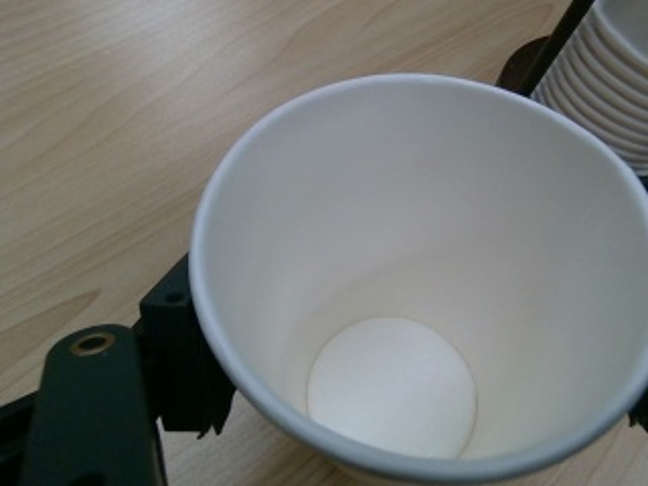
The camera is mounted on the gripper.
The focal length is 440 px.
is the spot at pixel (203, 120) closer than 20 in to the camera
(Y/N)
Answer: Y
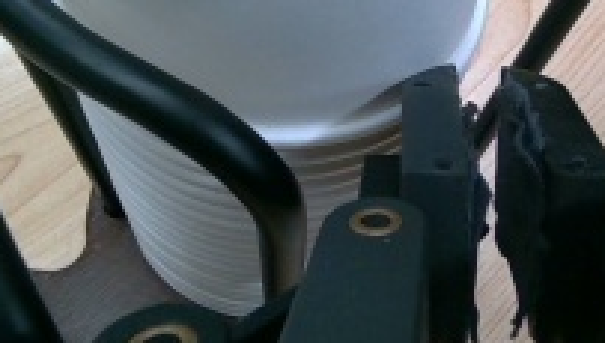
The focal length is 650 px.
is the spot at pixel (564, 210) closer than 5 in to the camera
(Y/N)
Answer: Y
